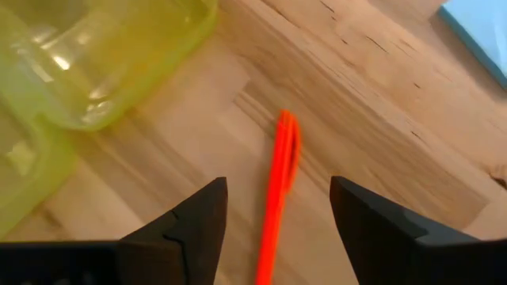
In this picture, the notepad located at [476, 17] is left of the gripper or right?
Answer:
With the gripper as reference, the notepad located at [476, 17] sits to the right.
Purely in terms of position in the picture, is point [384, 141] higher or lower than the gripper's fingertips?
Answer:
In the picture, point [384, 141] appears higher than the gripper's fingertips.
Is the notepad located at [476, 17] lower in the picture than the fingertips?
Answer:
Nope.
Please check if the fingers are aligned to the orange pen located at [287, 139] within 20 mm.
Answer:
Yep.
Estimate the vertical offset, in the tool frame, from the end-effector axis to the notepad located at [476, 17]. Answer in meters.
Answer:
For the arm to point straight at the notepad located at [476, 17], its up/down shift in gripper coordinates is 0.074 m up.
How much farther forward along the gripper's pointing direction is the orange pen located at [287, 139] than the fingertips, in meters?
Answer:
The fingertips would draw level with the orange pen located at [287, 139] after a forward move of 0.066 m.
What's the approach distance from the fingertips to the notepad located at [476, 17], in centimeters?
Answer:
Moving straight along its axis, the tool tip reaches the level of the notepad located at [476, 17] after 8.9 cm.
